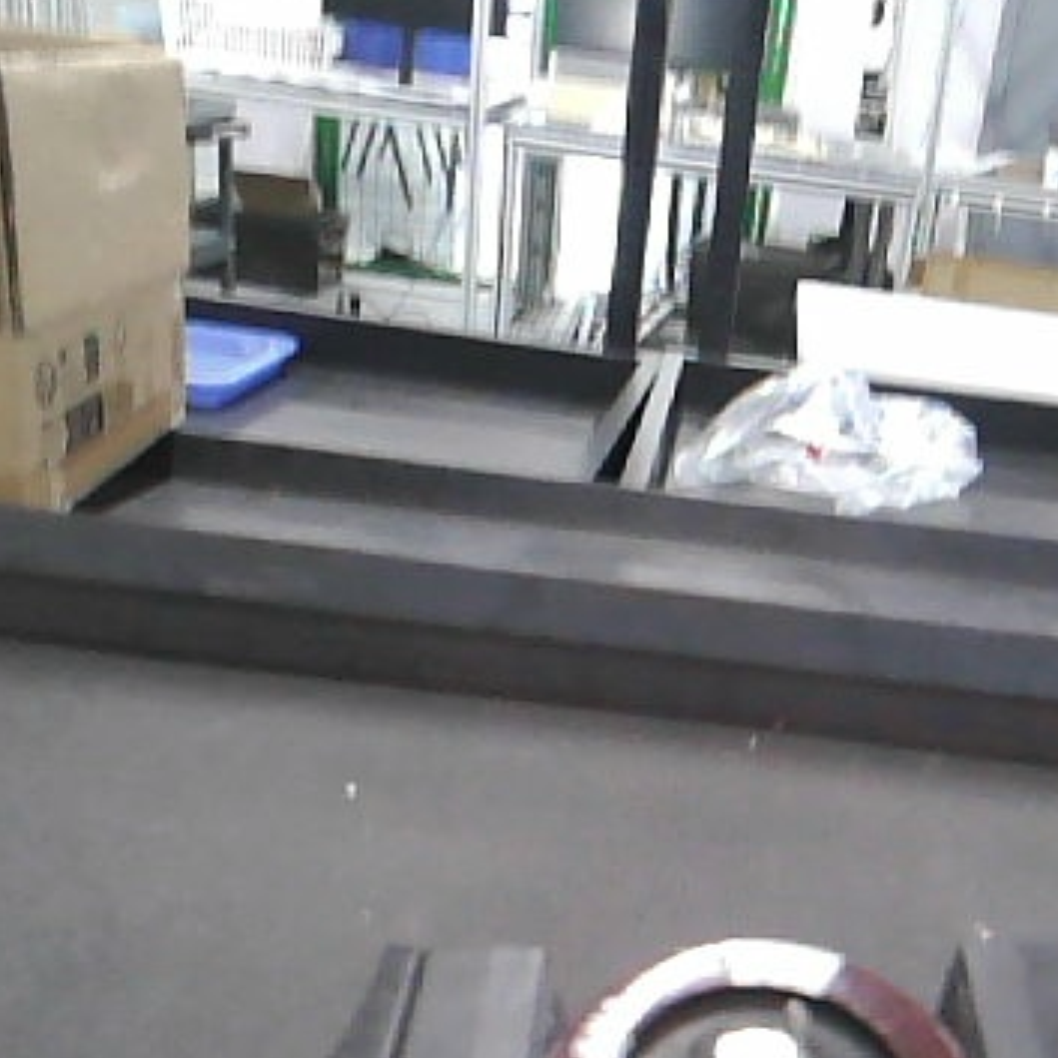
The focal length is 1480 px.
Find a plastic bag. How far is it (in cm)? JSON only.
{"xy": [804, 430], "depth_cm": 148.1}
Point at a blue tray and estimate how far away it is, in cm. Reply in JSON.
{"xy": [232, 355], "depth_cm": 161.3}
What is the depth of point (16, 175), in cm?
75.0
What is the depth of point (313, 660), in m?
0.797
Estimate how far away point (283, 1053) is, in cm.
53.3
